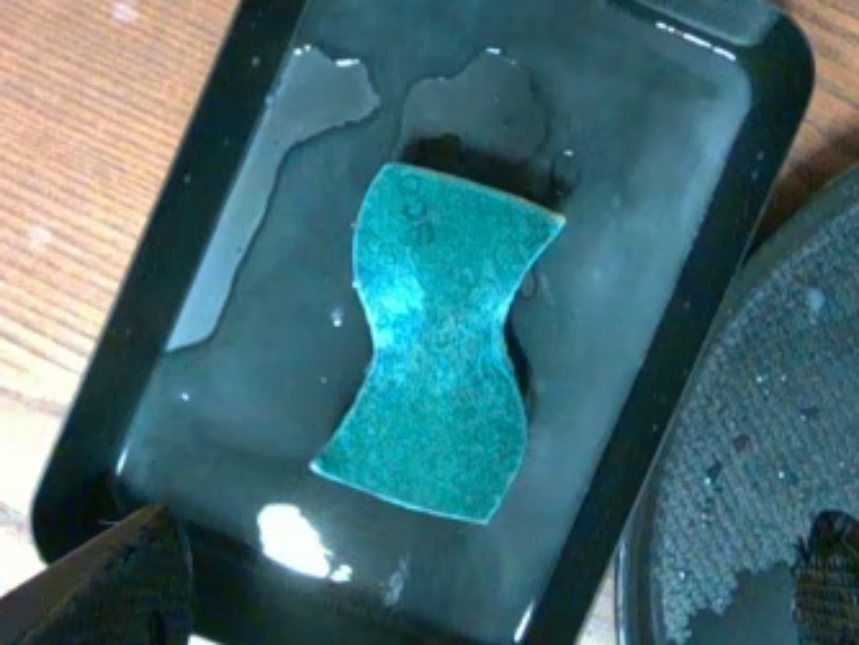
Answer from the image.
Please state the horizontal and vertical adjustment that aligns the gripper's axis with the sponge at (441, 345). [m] Left: 0.019 meters, down: 0.083 meters.
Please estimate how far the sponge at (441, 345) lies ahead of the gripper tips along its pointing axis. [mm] 178 millimeters.
